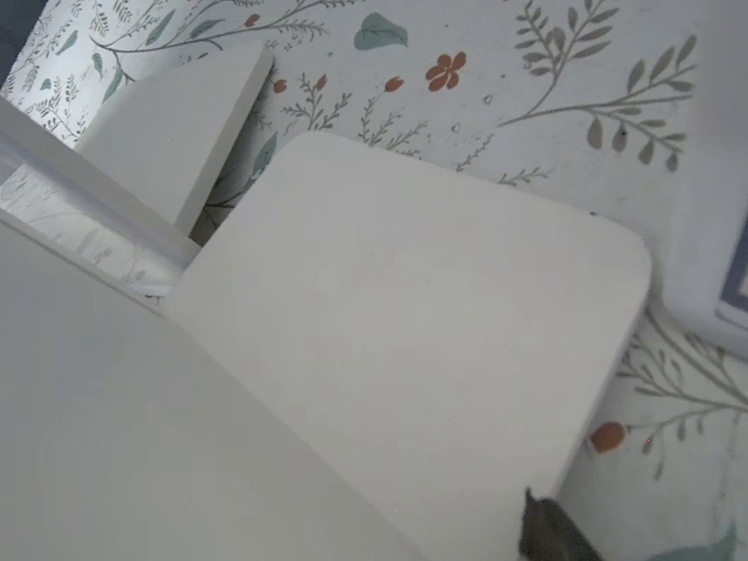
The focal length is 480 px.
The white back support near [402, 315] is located 72 millimeters from the end effector's fingertips.
